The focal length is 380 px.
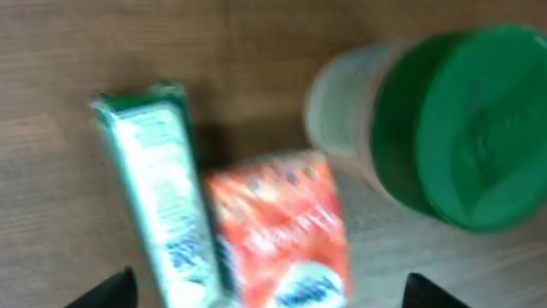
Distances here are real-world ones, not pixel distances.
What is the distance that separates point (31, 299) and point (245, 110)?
0.407 feet

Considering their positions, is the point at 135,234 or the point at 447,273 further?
the point at 447,273

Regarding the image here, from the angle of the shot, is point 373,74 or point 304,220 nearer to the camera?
point 373,74

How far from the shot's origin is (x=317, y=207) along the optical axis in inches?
6.33

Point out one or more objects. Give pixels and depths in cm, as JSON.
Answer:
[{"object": "small red rectangular plastic-wrapped packet", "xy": [279, 240], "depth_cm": 15.3}]

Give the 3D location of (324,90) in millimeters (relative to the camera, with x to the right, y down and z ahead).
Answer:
(23, -28, 167)

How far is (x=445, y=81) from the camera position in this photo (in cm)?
10.8

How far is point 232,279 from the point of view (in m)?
0.15

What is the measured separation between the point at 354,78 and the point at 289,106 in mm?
45

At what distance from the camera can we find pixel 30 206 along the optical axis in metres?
0.15

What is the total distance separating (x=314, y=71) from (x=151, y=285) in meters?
0.13

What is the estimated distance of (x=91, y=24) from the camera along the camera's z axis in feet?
0.49

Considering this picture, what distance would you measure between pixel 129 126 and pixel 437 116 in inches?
3.75

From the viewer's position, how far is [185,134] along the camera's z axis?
13.0 cm

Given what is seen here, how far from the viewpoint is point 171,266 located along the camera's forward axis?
0.442ft

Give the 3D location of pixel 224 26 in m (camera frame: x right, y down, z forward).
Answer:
(-0.022, -0.057, 0.167)

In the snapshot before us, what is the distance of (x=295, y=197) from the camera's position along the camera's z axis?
0.16 m

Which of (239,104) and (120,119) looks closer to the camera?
(120,119)
